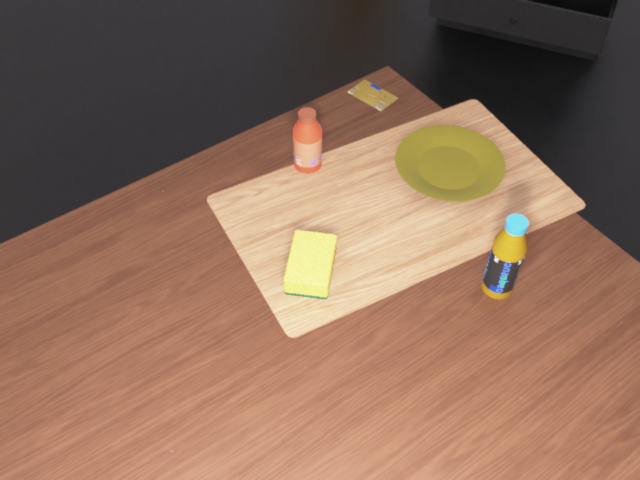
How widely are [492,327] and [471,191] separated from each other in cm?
26.5

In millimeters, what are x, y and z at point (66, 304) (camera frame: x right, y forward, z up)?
(-381, 1096, -97)

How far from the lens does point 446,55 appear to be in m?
2.87

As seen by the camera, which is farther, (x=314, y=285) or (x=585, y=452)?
(x=314, y=285)

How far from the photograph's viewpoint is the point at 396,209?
4.008 ft

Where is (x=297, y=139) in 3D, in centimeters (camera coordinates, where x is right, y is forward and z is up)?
(-3.8, 122.3, 16.9)

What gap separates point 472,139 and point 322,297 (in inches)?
17.24

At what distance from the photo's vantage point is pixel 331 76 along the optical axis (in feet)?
9.14

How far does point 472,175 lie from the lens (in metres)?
1.27

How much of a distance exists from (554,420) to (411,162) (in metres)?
0.51

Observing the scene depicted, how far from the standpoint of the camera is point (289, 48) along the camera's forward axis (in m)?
2.90

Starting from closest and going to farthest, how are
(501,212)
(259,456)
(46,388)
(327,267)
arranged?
(259,456), (46,388), (327,267), (501,212)

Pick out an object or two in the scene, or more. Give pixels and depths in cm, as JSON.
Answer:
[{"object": "bottle", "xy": [307, 142], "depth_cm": 121.9}]

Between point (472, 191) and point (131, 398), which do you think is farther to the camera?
point (472, 191)

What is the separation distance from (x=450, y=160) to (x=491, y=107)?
58.10 inches

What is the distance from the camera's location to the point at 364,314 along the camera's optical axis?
1.09 m

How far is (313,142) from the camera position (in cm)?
122.2

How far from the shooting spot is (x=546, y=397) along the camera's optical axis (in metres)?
1.00
